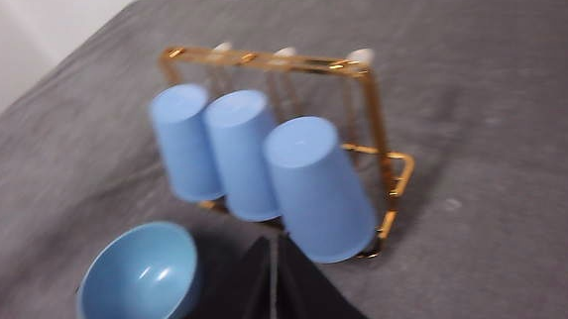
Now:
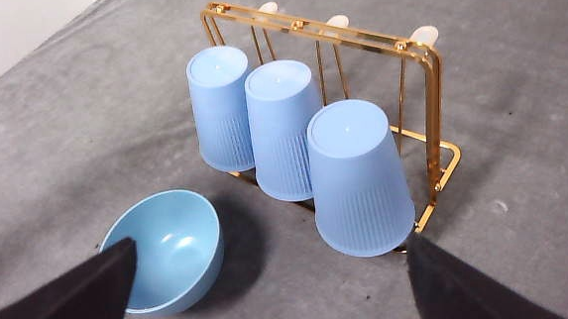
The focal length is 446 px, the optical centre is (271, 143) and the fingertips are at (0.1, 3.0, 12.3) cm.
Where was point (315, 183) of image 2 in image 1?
[280, 198]
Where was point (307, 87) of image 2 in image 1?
[264, 111]
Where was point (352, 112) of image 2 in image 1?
[303, 126]
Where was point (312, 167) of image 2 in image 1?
[275, 184]
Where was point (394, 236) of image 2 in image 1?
[357, 238]
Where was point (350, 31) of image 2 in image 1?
[297, 58]
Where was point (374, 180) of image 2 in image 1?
[330, 185]
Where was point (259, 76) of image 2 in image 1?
[218, 107]
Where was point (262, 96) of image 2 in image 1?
[222, 123]
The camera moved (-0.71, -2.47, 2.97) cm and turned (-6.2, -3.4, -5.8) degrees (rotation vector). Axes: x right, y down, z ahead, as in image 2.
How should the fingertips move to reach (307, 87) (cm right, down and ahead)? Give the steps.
In image 1: (264, 111)
Lens distortion: small
Without the rotation = (264, 111) rotated by (6.2, 3.4, 5.8) degrees = (296, 63)
Shift in y = 63 - 87 = -24 px
Pixels from centre = 63 - 143 = -80 px
Depth = (focal length * move down - pixels from centre * move ahead) / shift = (446 * (-2.47) - (-80) * 2.97) / (-24) = (-1101.62 - (-237.6)) / (-24) = -864.02 / (-24) = 36.0 cm
Right of the camera = (x - centre x) * depth / focal length = (307 - 271) * 36.0 / 446 = 2.9 cm
Down from the camera = (y - centre y) * depth / focal length = (87 - 143) * 36.0 / 446 = -4.5 cm
Offset = (right, down, depth) - fingertips = (2.9, -4.5, 36.0) - (0.1, 3.0, 12.3) = (2.8, -7.5, 23.7) cm
Between the fingers? no
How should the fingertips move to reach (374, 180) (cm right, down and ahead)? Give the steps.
In image 1: (330, 185)
Lens distortion: small
Without the rotation = (330, 185) rotated by (6.2, 3.4, 5.8) degrees = (355, 144)
Shift in y = 144 - 180 = -36 px
Pixels from centre = 144 - 143 = 1 px
Depth = (focal length * move down - pixels from centre * move ahead) / shift = (446 * (-2.47) - 1 * 2.97) / (-36) = (-1101.62 - 2.97) / (-36) = -1104.59 / (-36) = 30.7 cm
Right of the camera = (x - centre x) * depth / focal length = (374 - 271) * 30.7 / 446 = 7.1 cm
Down from the camera = (y - centre y) * depth / focal length = (180 - 143) * 30.7 / 446 = 2.5 cm
Offset = (right, down, depth) - fingertips = (7.1, 2.5, 30.7) - (0.1, 3.0, 12.3) = (7.0, -0.5, 18.4) cm
Between the fingers? no
